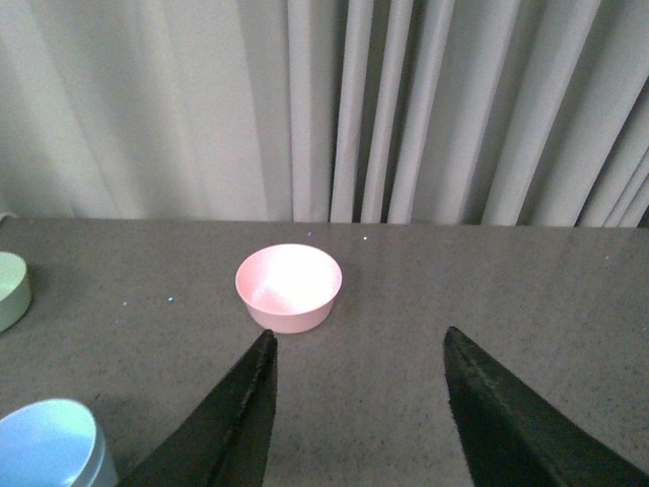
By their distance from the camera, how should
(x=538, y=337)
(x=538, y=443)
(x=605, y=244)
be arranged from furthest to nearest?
(x=605, y=244) → (x=538, y=337) → (x=538, y=443)

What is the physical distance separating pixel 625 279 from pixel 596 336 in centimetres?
14.4

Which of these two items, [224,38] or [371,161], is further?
[371,161]

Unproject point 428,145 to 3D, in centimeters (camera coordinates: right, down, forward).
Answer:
(14.6, -14.5, 56.8)

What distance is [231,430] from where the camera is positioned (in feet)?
0.22

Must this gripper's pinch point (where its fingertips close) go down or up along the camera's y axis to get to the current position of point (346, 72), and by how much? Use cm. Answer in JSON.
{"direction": "up", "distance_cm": 23.2}

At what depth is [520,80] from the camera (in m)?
0.53

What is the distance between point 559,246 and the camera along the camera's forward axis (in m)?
0.61

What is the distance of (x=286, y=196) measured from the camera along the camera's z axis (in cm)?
61.6

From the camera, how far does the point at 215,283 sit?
0.52 m

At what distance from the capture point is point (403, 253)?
0.59 meters

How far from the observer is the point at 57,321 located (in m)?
0.46

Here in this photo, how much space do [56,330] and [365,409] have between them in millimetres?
355

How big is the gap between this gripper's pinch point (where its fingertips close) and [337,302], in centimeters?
39.9

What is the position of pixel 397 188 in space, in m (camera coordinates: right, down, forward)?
(0.108, -0.090, 0.603)

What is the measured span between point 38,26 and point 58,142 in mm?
152

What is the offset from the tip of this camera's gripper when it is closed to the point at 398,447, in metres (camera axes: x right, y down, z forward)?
(0.055, 0.150, 0.247)

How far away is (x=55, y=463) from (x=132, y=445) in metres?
0.07

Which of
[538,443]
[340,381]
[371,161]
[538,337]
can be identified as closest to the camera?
[538,443]

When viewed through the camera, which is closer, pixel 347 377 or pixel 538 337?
pixel 347 377

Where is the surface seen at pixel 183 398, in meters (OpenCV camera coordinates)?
(-0.136, 0.144, 0.385)

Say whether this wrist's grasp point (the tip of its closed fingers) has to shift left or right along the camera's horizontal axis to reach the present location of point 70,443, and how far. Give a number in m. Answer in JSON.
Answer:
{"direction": "left", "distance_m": 0.188}

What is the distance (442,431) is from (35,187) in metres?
0.67

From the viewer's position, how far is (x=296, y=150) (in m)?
0.55

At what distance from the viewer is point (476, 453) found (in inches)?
3.23

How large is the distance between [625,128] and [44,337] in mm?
772
